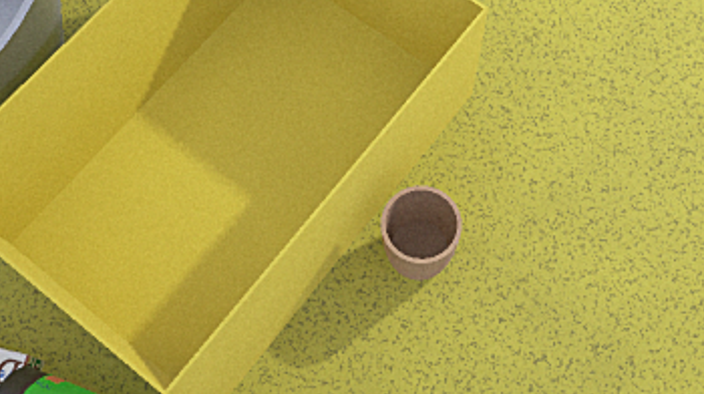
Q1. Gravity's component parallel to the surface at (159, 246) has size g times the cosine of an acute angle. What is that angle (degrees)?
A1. 90

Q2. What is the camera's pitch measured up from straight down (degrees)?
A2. 19

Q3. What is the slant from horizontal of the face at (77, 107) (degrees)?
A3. 90

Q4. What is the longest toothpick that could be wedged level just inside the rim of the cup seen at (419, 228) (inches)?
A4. 1.7

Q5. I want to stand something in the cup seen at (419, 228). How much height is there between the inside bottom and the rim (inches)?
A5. 2.1

